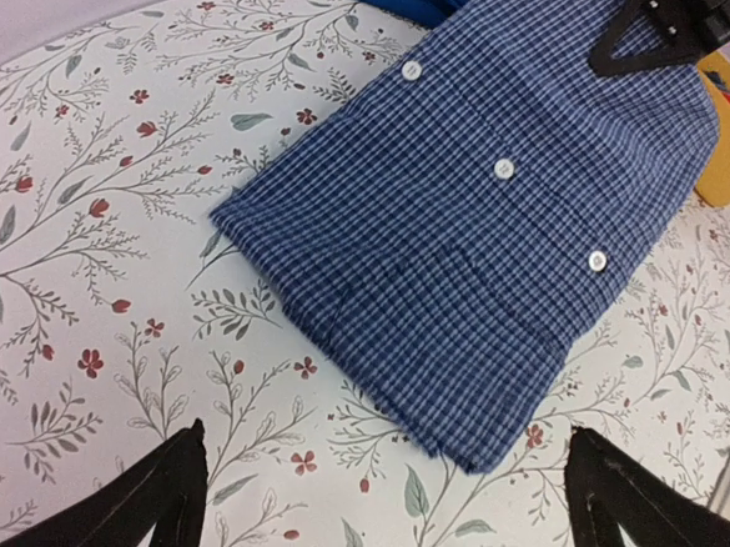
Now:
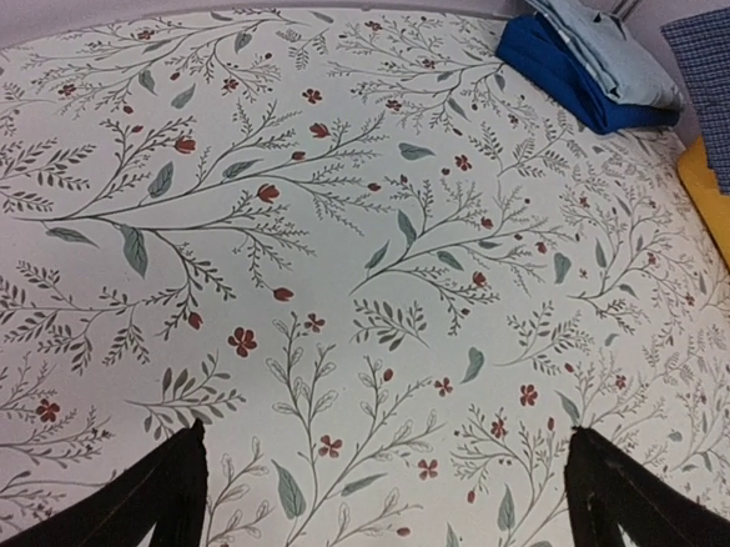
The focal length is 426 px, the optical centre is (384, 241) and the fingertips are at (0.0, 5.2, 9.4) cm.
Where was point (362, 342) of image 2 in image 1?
[206, 337]
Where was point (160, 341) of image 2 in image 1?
[22, 380]
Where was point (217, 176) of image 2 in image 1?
[53, 205]
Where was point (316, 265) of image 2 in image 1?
[150, 267]
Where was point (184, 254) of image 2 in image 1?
[31, 290]
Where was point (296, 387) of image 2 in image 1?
[146, 399]
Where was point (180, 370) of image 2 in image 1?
[43, 403]
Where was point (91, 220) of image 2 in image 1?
out of view
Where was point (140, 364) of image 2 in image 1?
[11, 405]
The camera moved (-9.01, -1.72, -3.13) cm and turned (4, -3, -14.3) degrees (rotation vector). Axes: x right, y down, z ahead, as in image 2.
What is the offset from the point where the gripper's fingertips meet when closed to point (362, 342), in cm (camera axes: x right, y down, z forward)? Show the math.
Same point in image 1: (206, 337)
Lens distortion: too large to triangulate
Depth ≈ 26.0 cm
Right of the camera = (x - centre x) · depth / focal length = (362 - 384) · 26.0 / 426 = -1.3 cm
Down from the camera = (y - centre y) · depth / focal length = (342 - 241) · 26.0 / 426 = 6.2 cm
From the fingertips = (right, down, depth) - fingertips = (-1.3, 6.2, 26.0) - (0.0, 5.2, 9.4) = (-1.3, 1.0, 16.6) cm
Would the fingertips close on that exact spot? no
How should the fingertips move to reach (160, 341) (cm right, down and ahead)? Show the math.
Same point in image 1: (22, 380)
Lens distortion: too large to triangulate
Depth ≈ 21.8 cm
Right of the camera ≈ -12.9 cm
Down from the camera ≈ 5.7 cm
From the fingertips = (right, down, depth) - fingertips = (-12.9, 5.7, 21.8) - (0.0, 5.2, 9.4) = (-12.9, 0.5, 12.4) cm
Would the fingertips close on that exact spot? no
